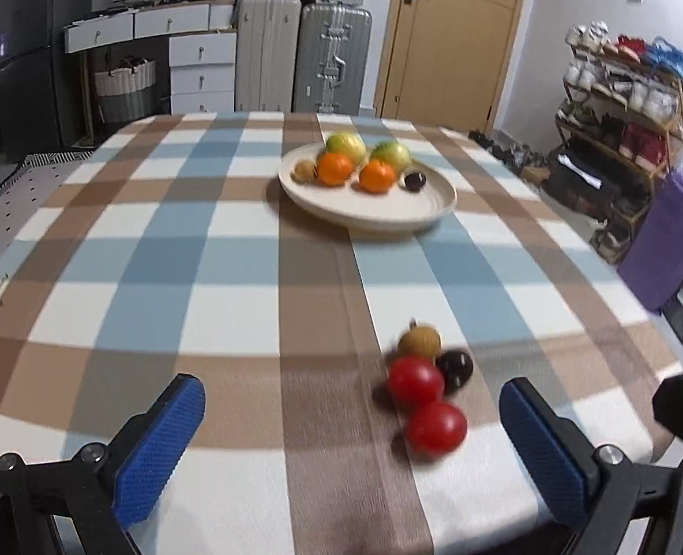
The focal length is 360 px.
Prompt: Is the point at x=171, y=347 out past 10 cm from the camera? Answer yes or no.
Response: yes

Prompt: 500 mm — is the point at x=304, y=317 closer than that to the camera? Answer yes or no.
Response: yes

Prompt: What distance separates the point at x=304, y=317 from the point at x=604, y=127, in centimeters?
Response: 176.6 cm

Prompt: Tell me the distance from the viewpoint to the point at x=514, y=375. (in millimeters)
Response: 224 mm

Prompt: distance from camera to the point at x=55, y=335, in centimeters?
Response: 19.6 cm

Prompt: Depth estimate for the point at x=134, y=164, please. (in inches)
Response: 16.4 in

